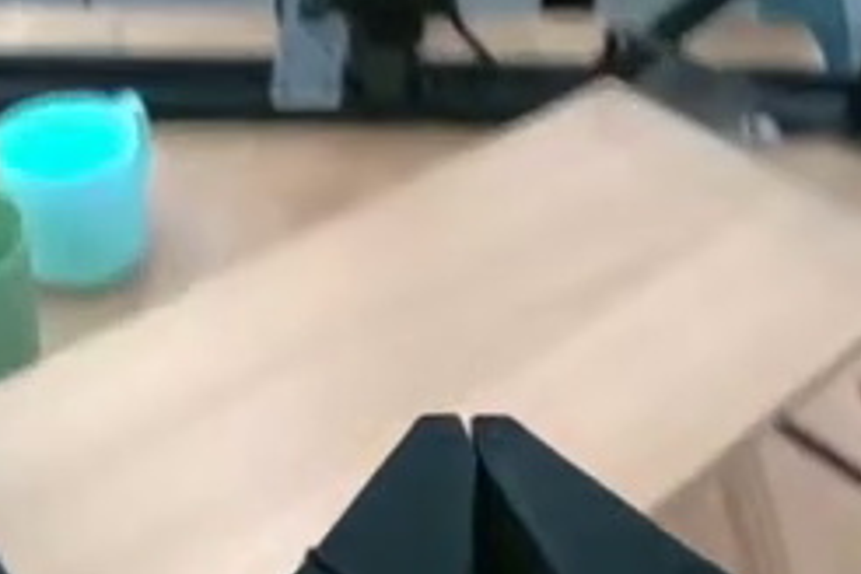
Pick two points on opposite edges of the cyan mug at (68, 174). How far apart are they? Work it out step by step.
Physical size ≈ 11.5 cm
Endpoints: (68, 92), (68, 285)
Size in pixels = 285 − 92 = 193 px
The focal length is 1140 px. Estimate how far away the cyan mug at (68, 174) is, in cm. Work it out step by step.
Depth = focal length × physical size ÷ size in pixels = 1140 × 11.5 ÷ 193 = 67.9 cm
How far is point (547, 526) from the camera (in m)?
0.081
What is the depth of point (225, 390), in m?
0.425
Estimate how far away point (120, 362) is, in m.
0.436
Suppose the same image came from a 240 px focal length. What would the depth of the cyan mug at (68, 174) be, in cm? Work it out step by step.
Depth = focal length × physical size ÷ size in pixels = 240 × 11.5 ÷ 193 = 14.3 cm
